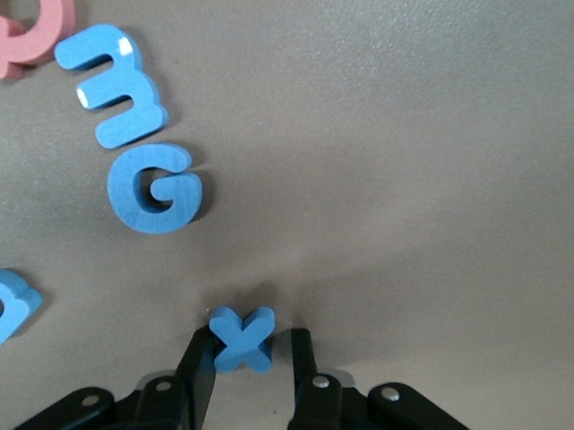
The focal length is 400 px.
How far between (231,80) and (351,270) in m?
0.081

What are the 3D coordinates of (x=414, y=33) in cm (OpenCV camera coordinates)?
(4.2, -6.0, 13.0)

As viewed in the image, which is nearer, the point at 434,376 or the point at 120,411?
the point at 120,411

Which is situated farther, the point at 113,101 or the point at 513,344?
the point at 513,344

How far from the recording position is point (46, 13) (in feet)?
0.392

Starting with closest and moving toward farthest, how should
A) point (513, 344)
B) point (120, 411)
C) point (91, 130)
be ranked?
point (120, 411) → point (91, 130) → point (513, 344)

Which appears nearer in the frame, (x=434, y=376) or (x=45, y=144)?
(x=45, y=144)

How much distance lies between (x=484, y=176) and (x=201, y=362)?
119 mm

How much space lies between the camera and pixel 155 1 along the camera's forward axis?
0.414 ft

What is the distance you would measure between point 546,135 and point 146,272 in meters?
0.153

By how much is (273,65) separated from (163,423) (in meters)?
0.109

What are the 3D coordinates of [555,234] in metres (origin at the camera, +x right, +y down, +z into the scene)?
(0.100, 0.007, 0.149)

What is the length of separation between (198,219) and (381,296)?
0.075 meters

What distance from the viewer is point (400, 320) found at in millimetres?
156

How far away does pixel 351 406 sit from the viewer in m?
0.113

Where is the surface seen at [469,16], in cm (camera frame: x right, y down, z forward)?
(6.0, -6.5, 12.9)

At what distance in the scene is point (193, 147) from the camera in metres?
0.138

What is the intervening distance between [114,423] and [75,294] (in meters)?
0.062

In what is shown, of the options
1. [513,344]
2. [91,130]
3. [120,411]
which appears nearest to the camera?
[120,411]

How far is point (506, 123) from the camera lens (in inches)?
5.43

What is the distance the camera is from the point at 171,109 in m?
0.135

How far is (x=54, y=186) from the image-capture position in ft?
0.461

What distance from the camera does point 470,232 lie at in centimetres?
14.8
